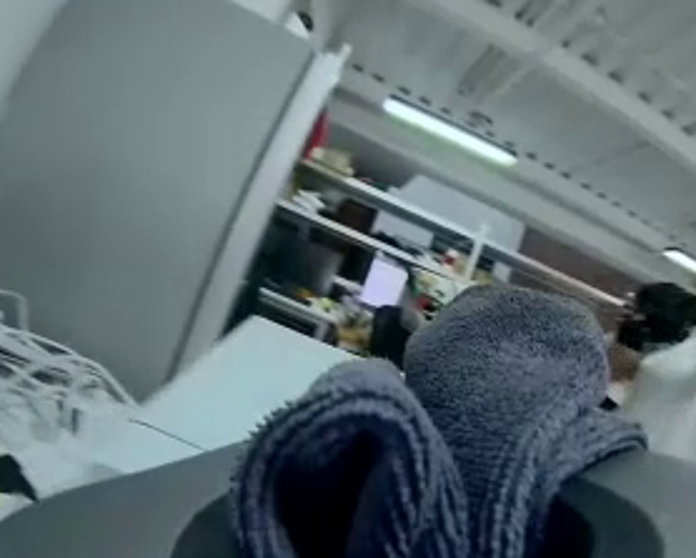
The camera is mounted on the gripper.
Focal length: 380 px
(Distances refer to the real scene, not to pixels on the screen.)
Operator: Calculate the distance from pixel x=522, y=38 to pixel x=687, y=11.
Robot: I'd say 0.99 m.
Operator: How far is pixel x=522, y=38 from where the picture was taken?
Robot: Its depth is about 1.88 m.
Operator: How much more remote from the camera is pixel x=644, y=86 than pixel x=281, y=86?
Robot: 1.16 m.
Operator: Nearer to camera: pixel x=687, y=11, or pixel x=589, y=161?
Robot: Should be pixel x=687, y=11.
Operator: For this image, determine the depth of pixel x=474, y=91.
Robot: Maybe 2.87 m.
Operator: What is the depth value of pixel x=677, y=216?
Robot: That's 3.16 m.
